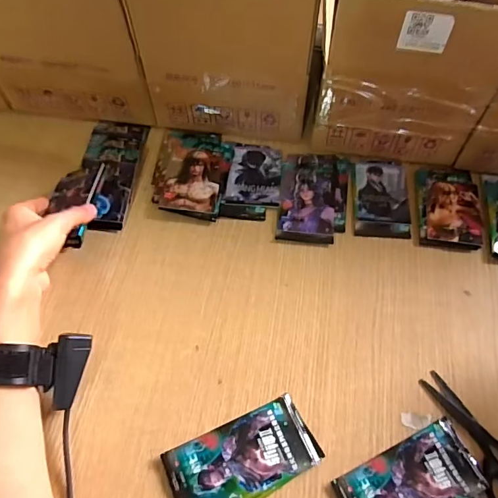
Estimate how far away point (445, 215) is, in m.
0.57
